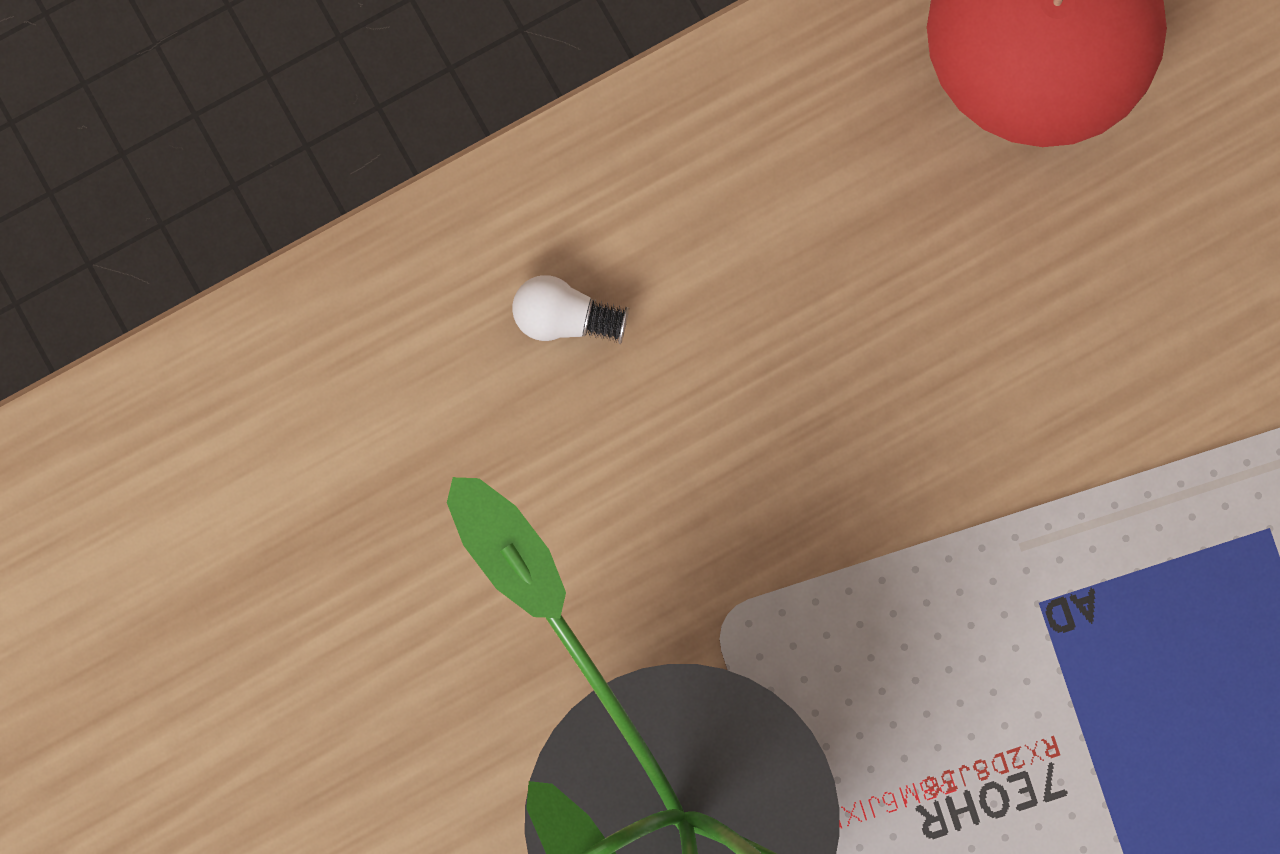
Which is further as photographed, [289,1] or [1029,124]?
[289,1]

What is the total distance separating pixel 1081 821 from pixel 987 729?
39 mm

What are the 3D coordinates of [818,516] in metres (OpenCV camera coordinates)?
(0.054, 0.027, 1.264)

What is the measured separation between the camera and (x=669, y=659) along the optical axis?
125.8 centimetres

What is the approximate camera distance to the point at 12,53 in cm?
210.9

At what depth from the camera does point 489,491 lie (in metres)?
1.108

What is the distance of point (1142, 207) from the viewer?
127.8 centimetres

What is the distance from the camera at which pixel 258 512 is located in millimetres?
1264

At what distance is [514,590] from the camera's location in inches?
43.37

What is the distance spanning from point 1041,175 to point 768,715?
0.682ft

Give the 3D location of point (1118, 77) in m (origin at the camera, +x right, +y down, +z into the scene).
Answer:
(0.140, -0.102, 1.227)

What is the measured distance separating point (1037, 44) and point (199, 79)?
0.952m

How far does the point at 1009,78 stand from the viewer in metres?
1.224

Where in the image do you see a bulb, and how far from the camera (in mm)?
(564, 312), 1255 mm

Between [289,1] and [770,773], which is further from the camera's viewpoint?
[289,1]

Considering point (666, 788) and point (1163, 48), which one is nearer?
point (666, 788)

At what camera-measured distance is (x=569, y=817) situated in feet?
3.353

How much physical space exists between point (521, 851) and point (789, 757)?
114 mm
